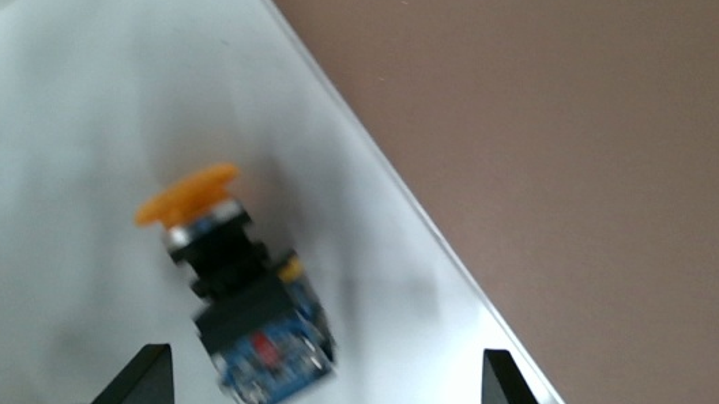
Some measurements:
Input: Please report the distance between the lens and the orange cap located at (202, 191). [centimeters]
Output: It's about 18.3 cm away.
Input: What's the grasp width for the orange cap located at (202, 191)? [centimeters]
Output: It's about 1.5 cm across.
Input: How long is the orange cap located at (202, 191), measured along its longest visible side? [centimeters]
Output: About 3.7 cm.
